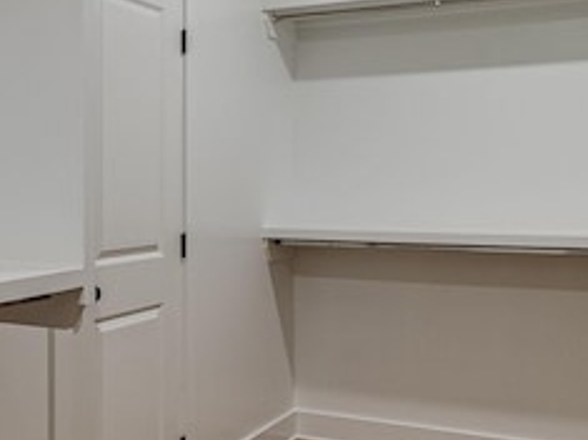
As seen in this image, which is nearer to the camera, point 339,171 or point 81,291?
point 81,291

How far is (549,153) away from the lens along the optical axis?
3.64 meters

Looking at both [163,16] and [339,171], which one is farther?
[339,171]

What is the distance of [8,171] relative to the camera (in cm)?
198

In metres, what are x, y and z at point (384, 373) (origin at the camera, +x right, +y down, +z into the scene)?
(0.39, 0.70, 3.94)

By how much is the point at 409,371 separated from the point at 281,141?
1188 mm

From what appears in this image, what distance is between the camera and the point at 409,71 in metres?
3.84

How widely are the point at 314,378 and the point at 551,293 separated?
1.13 metres

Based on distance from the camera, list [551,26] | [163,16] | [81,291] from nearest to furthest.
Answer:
[81,291] < [163,16] < [551,26]

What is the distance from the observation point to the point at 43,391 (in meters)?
2.34

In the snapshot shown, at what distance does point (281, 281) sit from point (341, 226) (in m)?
0.37

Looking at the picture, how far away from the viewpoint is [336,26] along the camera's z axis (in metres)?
3.94

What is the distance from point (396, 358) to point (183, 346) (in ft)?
3.95

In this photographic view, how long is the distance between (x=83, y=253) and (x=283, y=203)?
84.3 inches

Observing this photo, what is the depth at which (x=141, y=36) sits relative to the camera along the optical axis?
9.22ft

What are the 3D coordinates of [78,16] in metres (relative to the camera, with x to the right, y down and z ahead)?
(-0.49, -0.46, 1.88)

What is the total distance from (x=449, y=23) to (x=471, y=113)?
40cm

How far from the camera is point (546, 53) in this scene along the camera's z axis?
3625 millimetres

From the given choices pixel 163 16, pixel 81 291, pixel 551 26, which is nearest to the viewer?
pixel 81 291

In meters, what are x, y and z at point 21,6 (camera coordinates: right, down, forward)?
(-0.66, -0.52, 1.98)

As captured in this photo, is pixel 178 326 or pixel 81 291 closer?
pixel 81 291

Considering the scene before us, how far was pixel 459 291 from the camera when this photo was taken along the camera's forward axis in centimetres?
381

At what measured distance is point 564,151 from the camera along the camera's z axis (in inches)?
143
